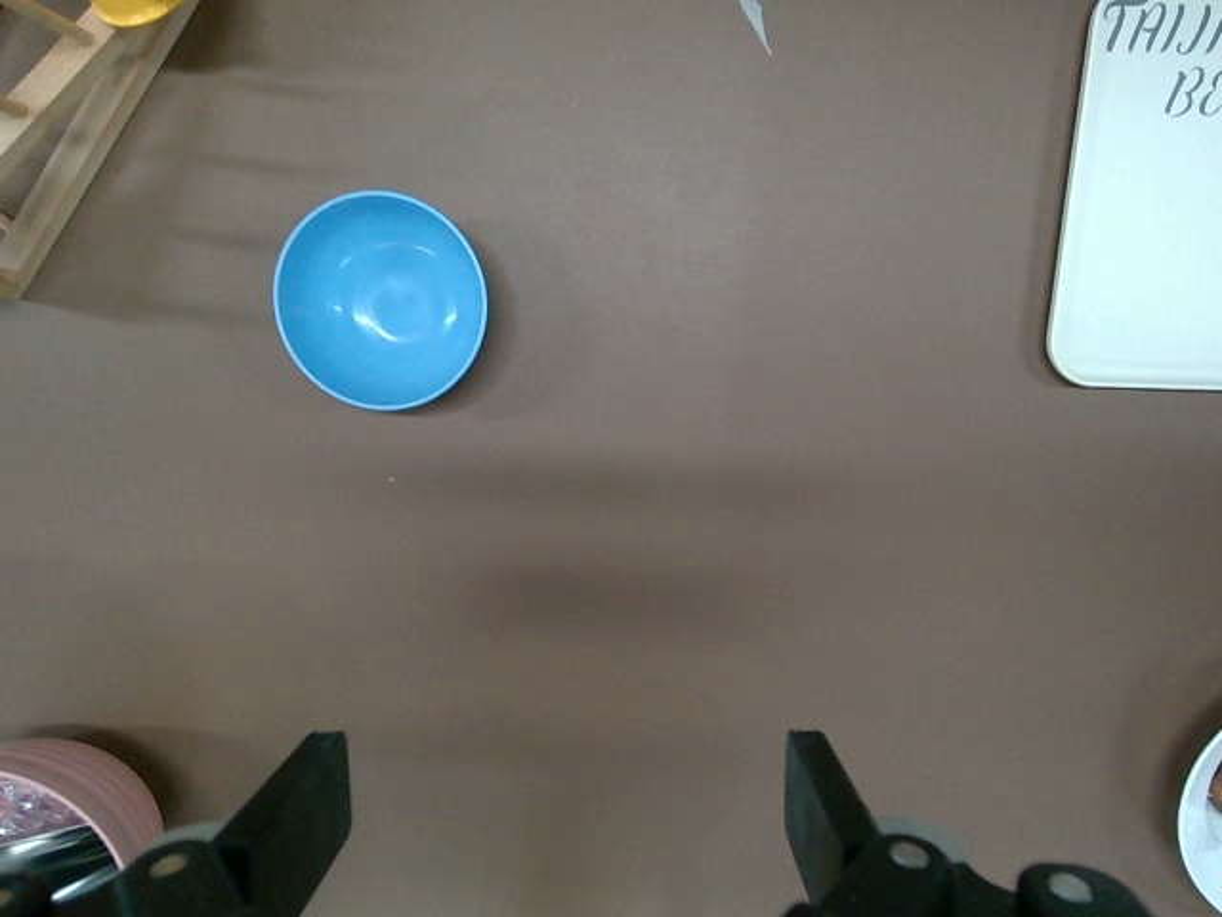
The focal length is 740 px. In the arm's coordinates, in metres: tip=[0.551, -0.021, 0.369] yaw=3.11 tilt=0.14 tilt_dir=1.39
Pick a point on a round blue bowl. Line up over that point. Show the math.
Round blue bowl: at (379, 295)
Where the gripper would land: (613, 439)
Error right in the picture ≈ -0.156 m
Error up in the picture ≈ 0.104 m
Picture right, in the arm's axes = (cos(yaw), sin(yaw)) = (cos(3.11), sin(3.11)) = (-1.000, 0.032)
Picture up, in the arm's axes = (-sin(yaw), cos(yaw)) = (-0.032, -1.000)
Move = error right × picture right + error up × picture up = -0.156 × (-1.000, 0.032) + 0.104 × (-0.032, -1.000) = (0.153, -0.109) m
Target = tip + move = (0.551, -0.021) + (0.153, -0.109) = (0.704, -0.130) m
Distance to move = √(0.153² + (-0.109)²) = 0.188 m
Lined up already (within 0.02 m)? 0.188 ≥ 0.02, so no
